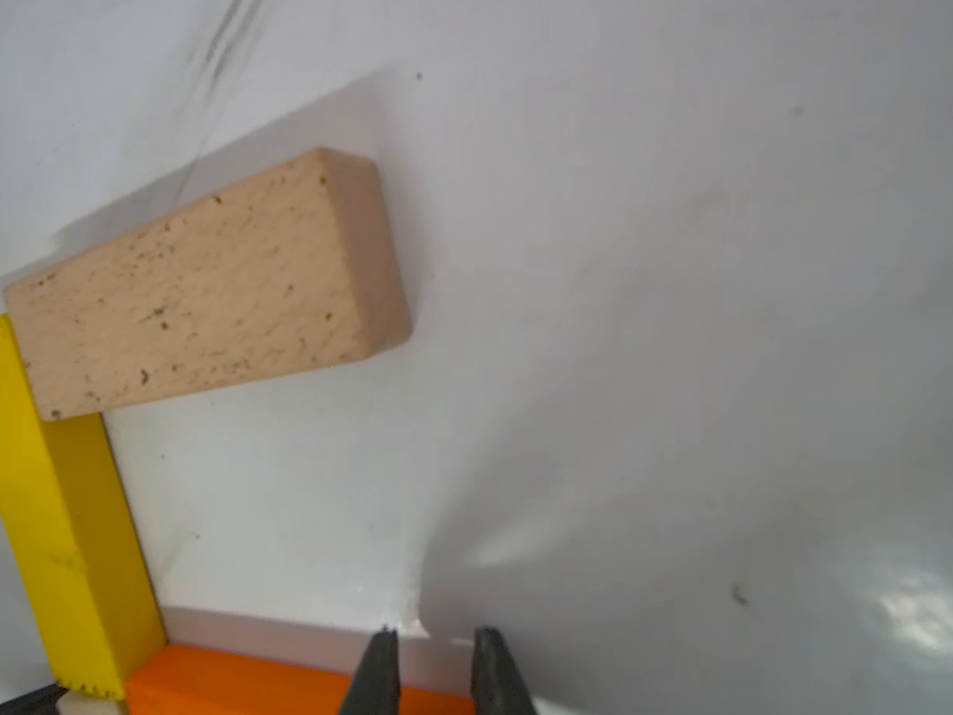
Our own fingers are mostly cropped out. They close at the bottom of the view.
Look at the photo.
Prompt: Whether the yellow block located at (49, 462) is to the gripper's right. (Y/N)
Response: N

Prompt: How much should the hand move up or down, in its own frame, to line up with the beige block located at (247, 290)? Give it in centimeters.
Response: up: 6.1 cm

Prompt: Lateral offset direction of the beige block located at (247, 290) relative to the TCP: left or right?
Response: left

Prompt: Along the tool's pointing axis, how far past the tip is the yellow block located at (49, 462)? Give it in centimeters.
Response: 3.3 cm

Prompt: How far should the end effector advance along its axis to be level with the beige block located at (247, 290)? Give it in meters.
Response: 0.017 m

